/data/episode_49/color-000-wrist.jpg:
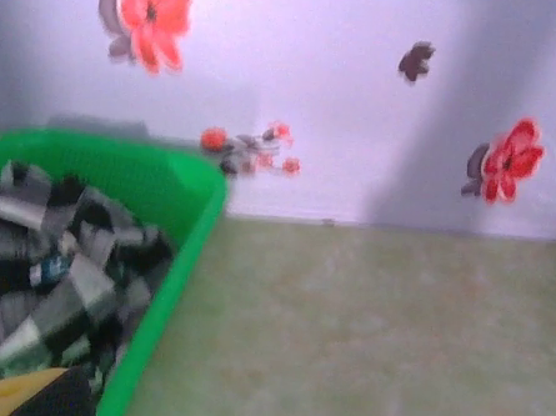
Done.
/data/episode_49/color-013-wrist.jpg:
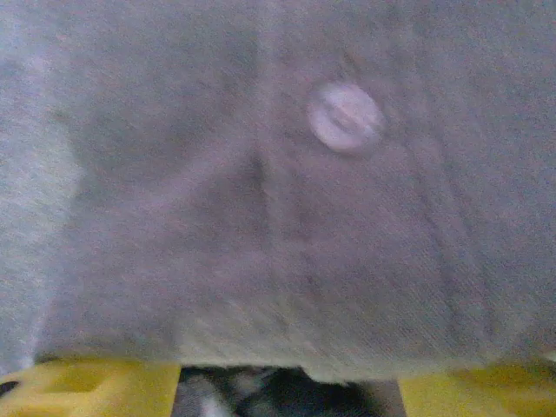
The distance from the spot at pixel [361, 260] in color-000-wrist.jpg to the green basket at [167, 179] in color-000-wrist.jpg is 238 mm.
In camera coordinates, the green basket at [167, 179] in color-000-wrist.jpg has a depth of 537 mm.
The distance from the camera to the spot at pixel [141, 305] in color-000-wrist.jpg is 447 mm.
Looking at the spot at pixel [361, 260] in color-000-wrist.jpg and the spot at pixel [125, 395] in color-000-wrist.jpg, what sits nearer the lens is the spot at pixel [125, 395] in color-000-wrist.jpg.
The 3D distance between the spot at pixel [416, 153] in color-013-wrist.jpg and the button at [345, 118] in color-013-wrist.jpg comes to 15 mm.
